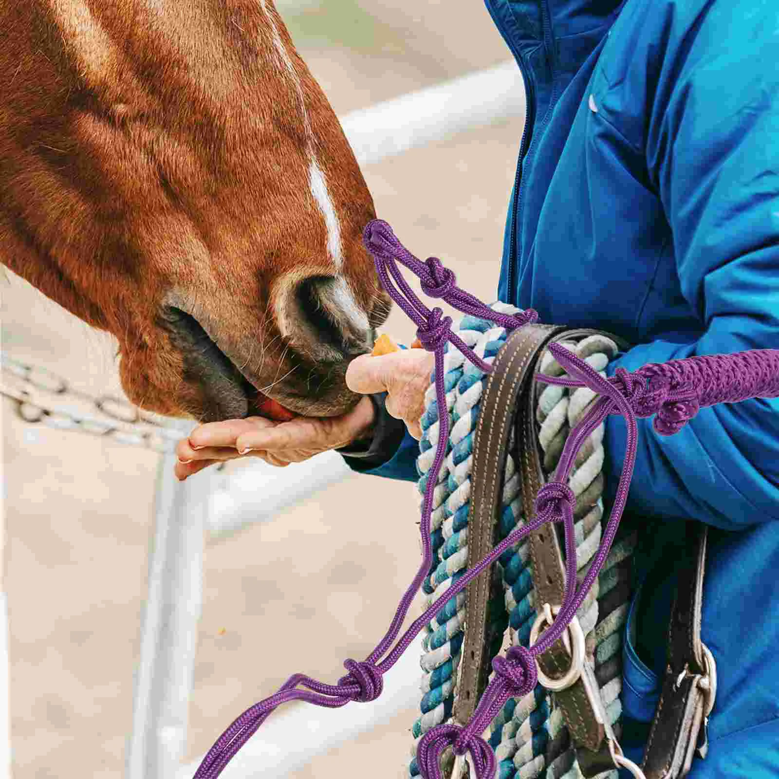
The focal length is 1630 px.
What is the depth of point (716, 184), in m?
1.017
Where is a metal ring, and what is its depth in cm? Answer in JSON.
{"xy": [572, 648], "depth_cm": 110.9}
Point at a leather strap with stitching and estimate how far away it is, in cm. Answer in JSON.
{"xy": [553, 590], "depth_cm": 111.4}
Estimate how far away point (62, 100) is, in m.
1.333
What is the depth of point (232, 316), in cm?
133.5
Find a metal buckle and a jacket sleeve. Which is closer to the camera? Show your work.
Metal buckle: pixel (710, 697), depth ≈ 109.5 cm
Jacket sleeve: pixel (385, 448), depth ≈ 143.1 cm
Comparison: 109.5 < 143.1
Answer: metal buckle
